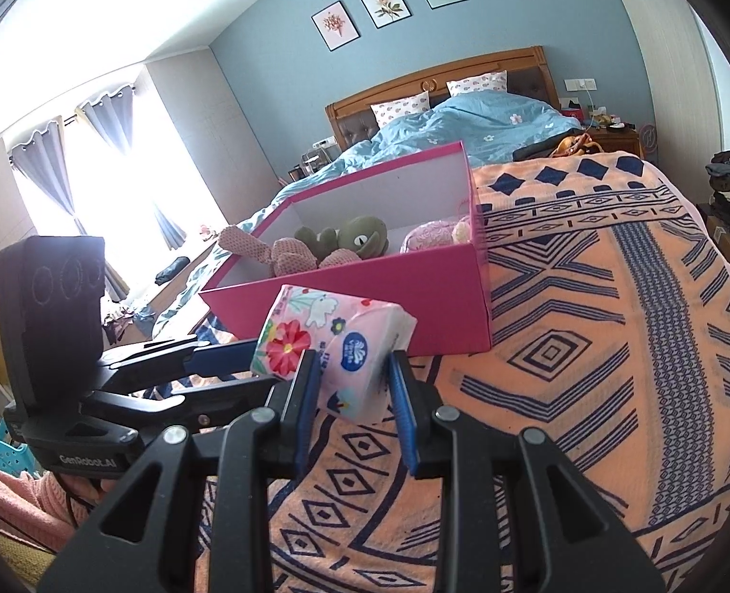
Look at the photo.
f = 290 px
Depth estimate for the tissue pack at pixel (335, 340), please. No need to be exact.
It's about 13 centimetres away.

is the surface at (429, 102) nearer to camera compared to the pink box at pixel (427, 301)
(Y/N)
N

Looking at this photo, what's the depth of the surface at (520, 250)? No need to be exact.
Maybe 29 centimetres.

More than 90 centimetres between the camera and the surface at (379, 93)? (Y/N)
Y

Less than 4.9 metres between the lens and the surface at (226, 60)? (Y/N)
Y

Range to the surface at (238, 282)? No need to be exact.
The depth is 35 centimetres.

